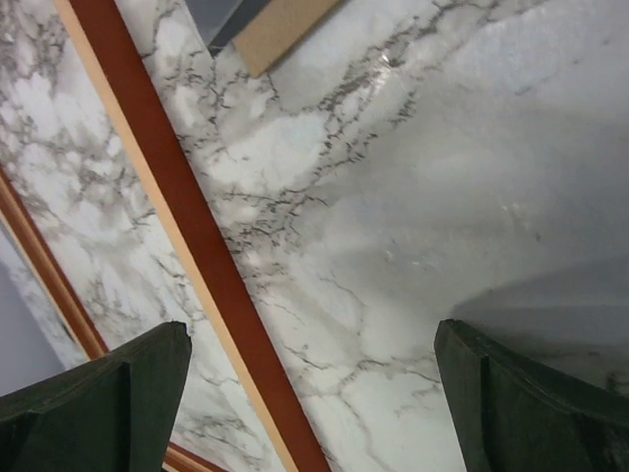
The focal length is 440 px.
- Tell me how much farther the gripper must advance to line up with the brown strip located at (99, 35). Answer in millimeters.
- Around 114 mm forward.
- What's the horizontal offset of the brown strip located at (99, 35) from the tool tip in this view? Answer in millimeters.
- Should be 91 mm left.
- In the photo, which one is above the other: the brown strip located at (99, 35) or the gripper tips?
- The brown strip located at (99, 35) appears above the gripper tips in the photo.
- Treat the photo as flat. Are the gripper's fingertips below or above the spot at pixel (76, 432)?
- In the photo, the gripper's fingertips are above the spot at pixel (76, 432).
